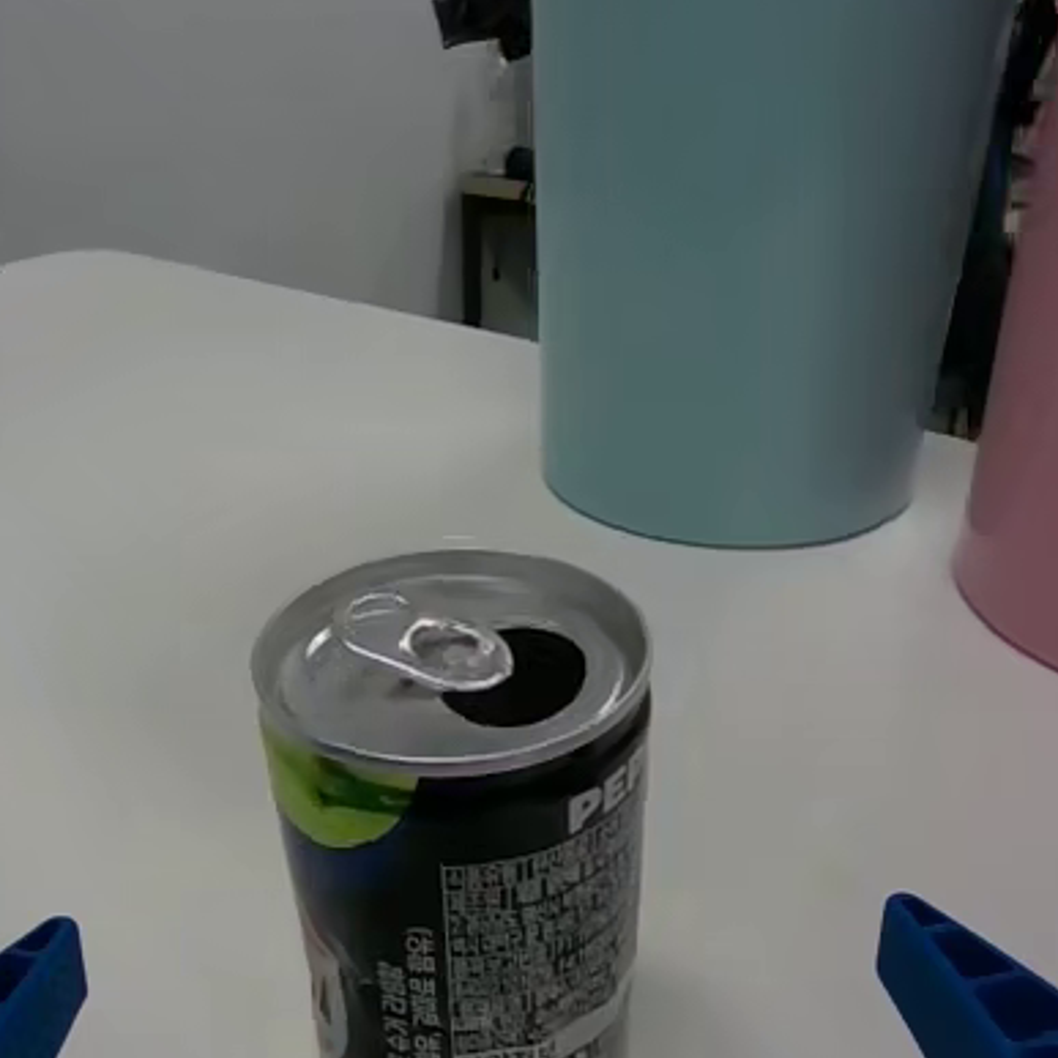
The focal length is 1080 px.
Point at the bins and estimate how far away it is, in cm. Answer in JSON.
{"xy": [791, 165], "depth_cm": 31.5}
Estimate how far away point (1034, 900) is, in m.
0.24
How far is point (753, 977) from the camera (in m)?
0.22
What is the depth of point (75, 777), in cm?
28.3
